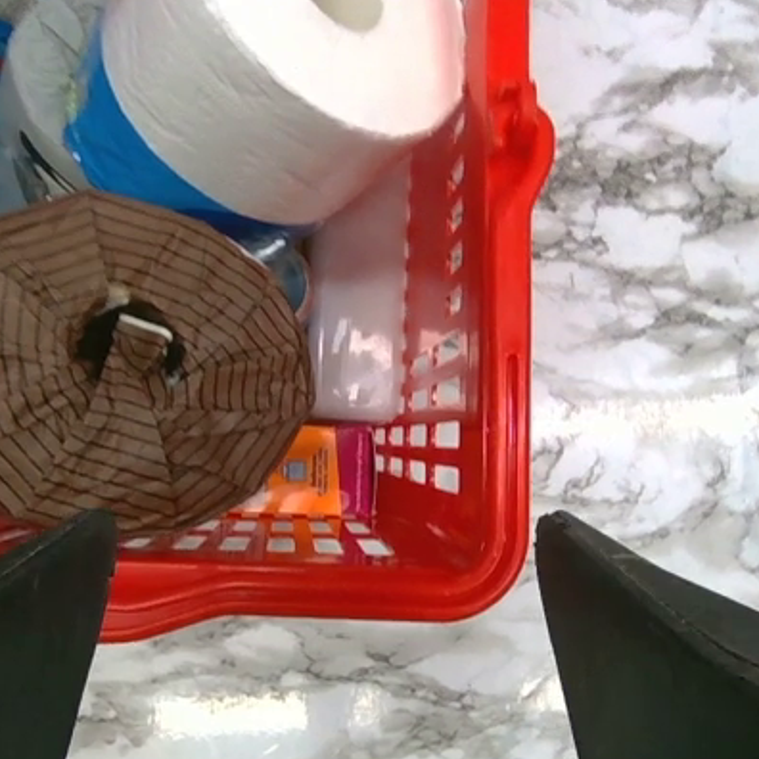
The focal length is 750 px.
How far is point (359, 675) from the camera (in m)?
0.444
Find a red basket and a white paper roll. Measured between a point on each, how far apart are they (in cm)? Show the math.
Red basket: pixel (445, 549), depth ≈ 23.8 cm
White paper roll: pixel (257, 89), depth ≈ 21.5 cm
Gap across the image ≈ 14.7 cm
Depth gap = 23.8 − 21.5 = 2.3 cm
Distance = √(gap across the image² + depth gap²) = √(14.7² + 2.3²) = 14.9 cm
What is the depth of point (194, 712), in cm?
43.8
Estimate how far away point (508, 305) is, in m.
0.218
